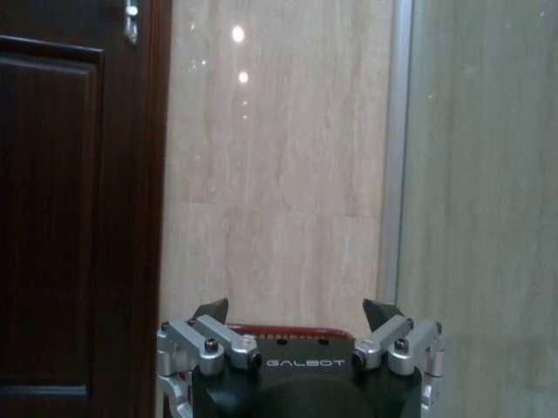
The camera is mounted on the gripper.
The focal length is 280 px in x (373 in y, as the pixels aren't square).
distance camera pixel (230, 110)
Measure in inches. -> That's 24.9 in.
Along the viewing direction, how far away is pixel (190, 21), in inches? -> That's 24.5 in.
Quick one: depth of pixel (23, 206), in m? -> About 0.686 m from the camera.
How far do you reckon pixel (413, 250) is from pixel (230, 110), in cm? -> They're about 49.5 cm apart.
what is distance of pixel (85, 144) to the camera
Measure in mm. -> That's 696 mm.
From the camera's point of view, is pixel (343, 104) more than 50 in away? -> No.
